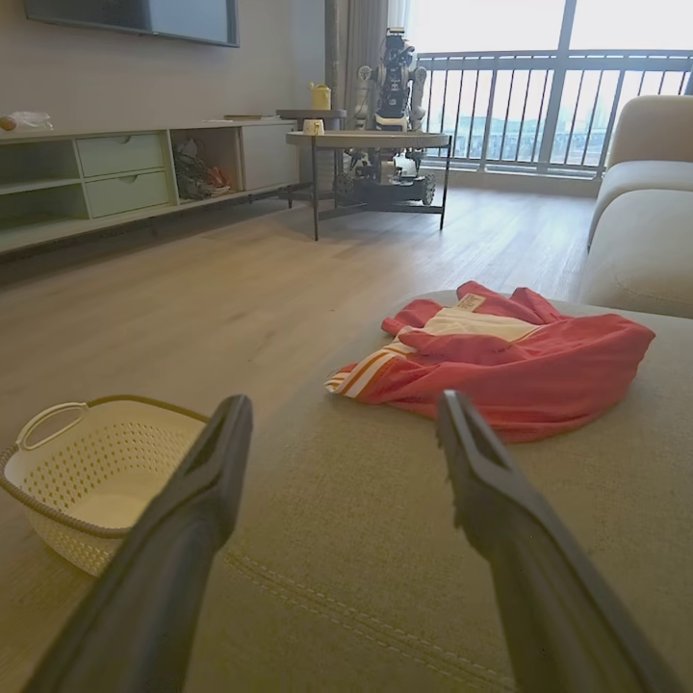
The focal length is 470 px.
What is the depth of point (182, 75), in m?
2.50
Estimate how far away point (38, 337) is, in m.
1.35
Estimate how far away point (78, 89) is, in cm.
202.5
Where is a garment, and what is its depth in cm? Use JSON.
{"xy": [540, 364], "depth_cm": 31.9}
